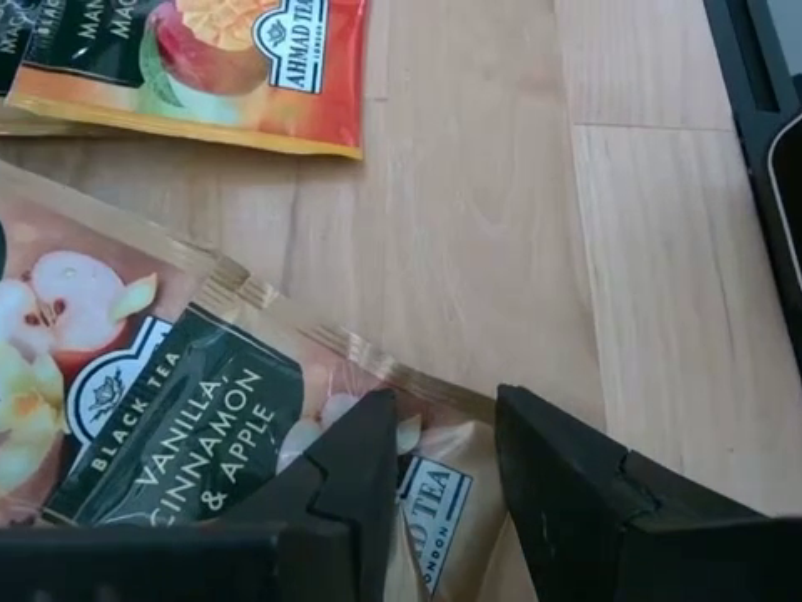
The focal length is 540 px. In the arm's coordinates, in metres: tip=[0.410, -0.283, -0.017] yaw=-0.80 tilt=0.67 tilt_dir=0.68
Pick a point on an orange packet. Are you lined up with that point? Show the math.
Orange packet: pixel (236, 72)
Going straight down, the gripper lands at: (438, 402)
Error right in the image ≈ -0.046 m
Error up in the image ≈ 0.079 m
Image right, in the arm's axes = (cos(yaw), sin(yaw)) = (cos(-0.80), sin(-0.80)) = (0.697, -0.717)
Image up, in the arm's axes = (-sin(yaw), cos(yaw)) = (0.717, 0.697)
Move = error right × image right + error up × image up = -0.046 × (0.697, -0.717) + 0.079 × (0.717, 0.697) = (0.025, 0.088) m
New position = tip + move = (0.410, -0.283) + (0.025, 0.088) = (0.435, -0.195) m
Distance to move = √(0.025² + 0.088²) = 0.091 m
Lined up (within 0.02 m)? 0.091 ≥ 0.02, so no
